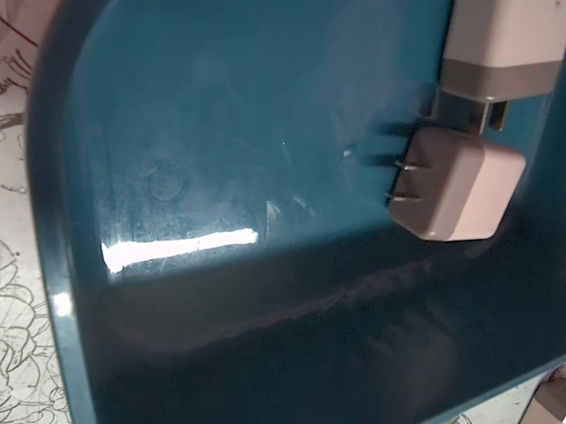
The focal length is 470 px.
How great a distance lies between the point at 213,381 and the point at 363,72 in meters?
0.124

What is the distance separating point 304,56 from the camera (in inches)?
6.66

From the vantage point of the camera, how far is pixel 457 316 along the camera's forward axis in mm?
227

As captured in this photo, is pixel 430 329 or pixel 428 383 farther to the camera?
pixel 430 329

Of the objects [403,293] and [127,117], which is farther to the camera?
[403,293]

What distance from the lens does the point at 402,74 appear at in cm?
19.5

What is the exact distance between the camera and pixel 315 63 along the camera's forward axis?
17.3 centimetres

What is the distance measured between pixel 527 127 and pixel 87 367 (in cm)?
23.0

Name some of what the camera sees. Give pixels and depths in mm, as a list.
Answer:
- dark teal storage box [57, 196]: 82 mm

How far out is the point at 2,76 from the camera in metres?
0.126

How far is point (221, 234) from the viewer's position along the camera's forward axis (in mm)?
184

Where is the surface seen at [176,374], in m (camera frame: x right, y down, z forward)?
(-0.041, 0.058, 0.176)

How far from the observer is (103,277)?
16.2 cm

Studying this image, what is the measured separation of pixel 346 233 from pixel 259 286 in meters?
0.046

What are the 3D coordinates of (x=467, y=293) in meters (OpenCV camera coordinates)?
(0.086, 0.036, 0.239)

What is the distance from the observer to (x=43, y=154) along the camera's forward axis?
7.8cm

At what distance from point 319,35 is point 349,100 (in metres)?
0.029

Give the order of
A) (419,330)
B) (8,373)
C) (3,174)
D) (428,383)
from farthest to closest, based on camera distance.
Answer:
(419,330)
(428,383)
(8,373)
(3,174)
